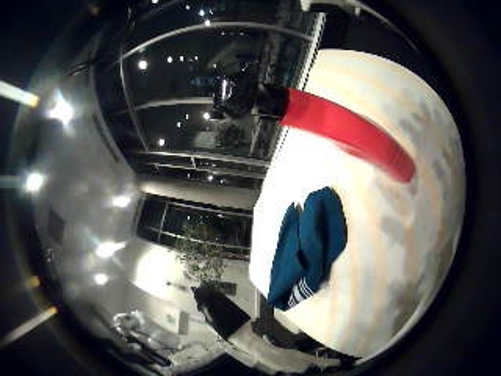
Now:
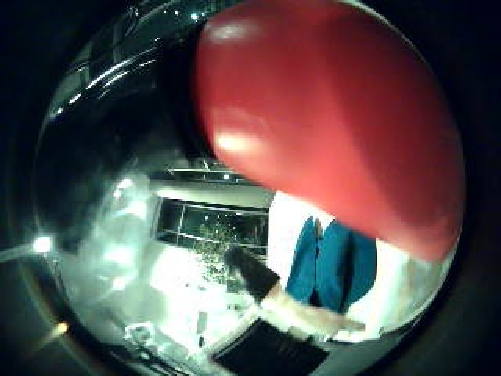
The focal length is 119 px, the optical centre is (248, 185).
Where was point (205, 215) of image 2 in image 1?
[188, 214]
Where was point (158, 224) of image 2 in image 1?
[140, 221]
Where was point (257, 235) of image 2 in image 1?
[240, 236]
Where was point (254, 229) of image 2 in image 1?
[237, 230]
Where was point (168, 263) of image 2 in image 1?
[149, 261]
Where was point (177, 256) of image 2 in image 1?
[159, 253]
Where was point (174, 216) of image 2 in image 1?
[156, 214]
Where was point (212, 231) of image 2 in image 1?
[195, 230]
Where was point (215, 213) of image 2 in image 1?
[198, 213]
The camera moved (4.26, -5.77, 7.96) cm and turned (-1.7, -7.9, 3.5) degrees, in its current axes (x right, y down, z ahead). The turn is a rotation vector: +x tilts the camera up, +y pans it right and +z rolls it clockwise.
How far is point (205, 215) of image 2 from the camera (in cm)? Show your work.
Match in image 1: (188, 214)
Lens distortion: small
Without the rotation = (188, 214) rotated by (1.7, 7.9, -3.5) degrees = (209, 212)
Shift in x = 209 - 205 = 4 px, too small to triangulate
Estimated depth ~ 381.6 cm
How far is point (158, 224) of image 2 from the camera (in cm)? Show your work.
Match in image 1: (140, 221)
Lens distortion: too large to triangulate
Estimated depth ~ 353.5 cm
